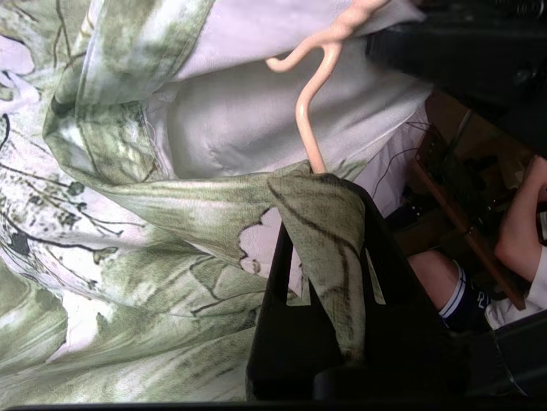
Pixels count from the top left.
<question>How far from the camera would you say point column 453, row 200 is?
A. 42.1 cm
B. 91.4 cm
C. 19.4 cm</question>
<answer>B</answer>
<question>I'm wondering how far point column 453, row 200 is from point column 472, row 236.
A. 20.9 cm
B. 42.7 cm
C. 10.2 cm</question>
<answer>C</answer>
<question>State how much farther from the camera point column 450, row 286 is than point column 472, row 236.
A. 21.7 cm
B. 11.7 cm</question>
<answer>A</answer>
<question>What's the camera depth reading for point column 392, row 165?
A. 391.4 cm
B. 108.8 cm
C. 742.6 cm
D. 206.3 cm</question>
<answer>B</answer>
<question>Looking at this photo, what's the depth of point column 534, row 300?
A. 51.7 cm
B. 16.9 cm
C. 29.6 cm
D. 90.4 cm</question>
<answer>D</answer>
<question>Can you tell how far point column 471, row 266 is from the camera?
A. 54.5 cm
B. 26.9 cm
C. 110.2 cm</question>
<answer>C</answer>
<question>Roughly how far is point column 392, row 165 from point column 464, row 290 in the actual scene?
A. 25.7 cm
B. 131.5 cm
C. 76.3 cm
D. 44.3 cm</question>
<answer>D</answer>
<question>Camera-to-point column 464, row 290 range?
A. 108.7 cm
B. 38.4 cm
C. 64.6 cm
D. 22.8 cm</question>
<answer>A</answer>
